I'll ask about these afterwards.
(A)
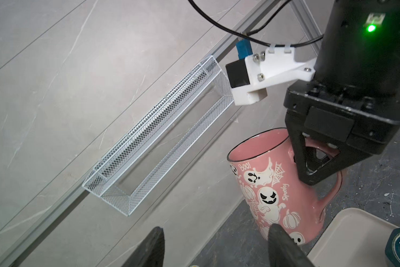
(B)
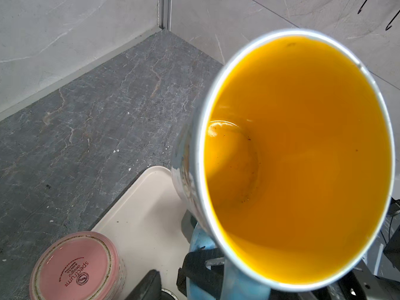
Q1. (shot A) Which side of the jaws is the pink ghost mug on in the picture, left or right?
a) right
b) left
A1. a

